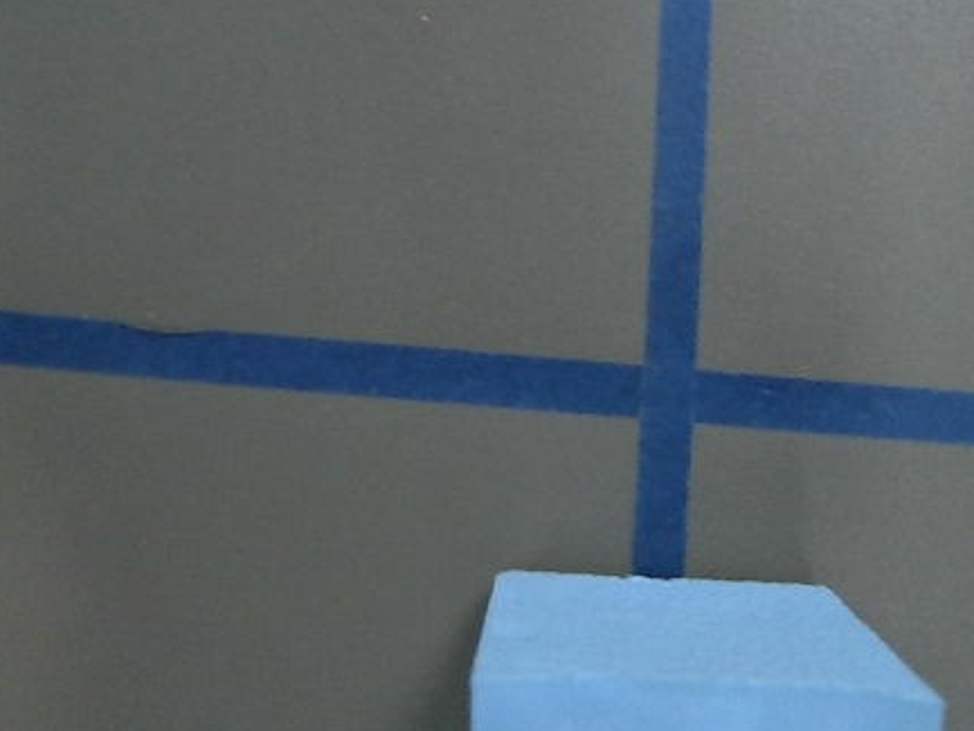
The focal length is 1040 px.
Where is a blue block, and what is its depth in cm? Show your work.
Pixel: (603, 678)
Endpoints: (473, 674), (916, 674)
Span in the image = 916 - 473 = 443 px
Physical span ~ 6.0 cm
Distance = focal length * physical span / span in the image = 1040 * 6.0 / 443 = 14.1 cm
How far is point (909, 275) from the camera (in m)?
0.197
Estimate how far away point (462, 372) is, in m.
0.194
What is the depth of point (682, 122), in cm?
19.9
